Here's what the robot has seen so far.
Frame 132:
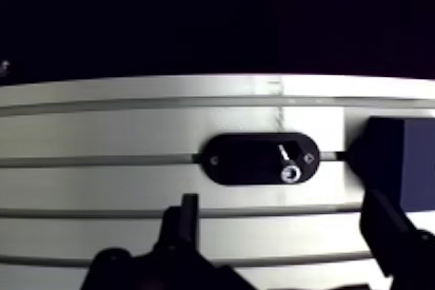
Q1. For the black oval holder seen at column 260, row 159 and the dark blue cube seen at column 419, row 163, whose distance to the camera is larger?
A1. black oval holder

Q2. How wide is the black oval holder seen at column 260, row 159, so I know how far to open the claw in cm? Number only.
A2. 4.5

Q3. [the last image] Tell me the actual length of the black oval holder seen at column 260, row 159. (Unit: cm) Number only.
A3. 10.8

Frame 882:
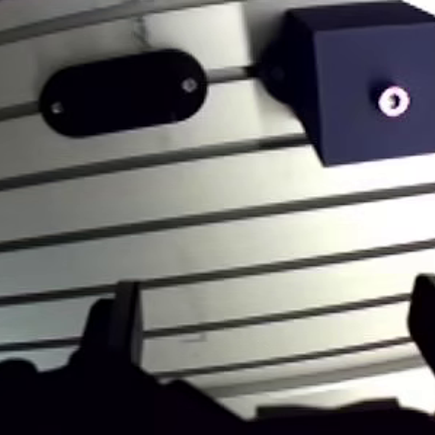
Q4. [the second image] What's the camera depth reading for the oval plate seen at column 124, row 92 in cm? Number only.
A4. 32.8

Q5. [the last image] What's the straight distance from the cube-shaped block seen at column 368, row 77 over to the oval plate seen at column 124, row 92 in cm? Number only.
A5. 14.4

